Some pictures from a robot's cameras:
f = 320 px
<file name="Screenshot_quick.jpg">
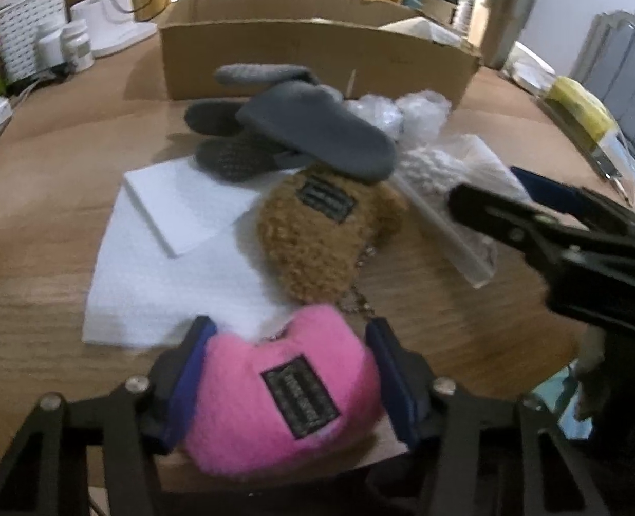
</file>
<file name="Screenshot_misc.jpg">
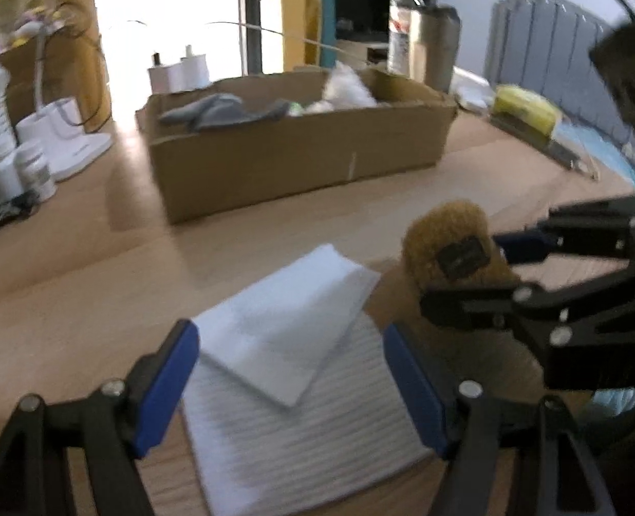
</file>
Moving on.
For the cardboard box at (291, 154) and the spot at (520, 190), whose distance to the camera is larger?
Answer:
The spot at (520, 190)
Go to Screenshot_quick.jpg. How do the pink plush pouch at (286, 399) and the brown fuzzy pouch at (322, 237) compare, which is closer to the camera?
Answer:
The pink plush pouch
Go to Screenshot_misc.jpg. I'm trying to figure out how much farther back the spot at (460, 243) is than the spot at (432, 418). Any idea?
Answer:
Roughly 64 mm
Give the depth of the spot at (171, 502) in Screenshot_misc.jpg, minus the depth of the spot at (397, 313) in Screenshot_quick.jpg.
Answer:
-56 mm
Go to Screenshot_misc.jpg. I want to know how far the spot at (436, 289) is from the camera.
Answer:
Roughly 127 mm
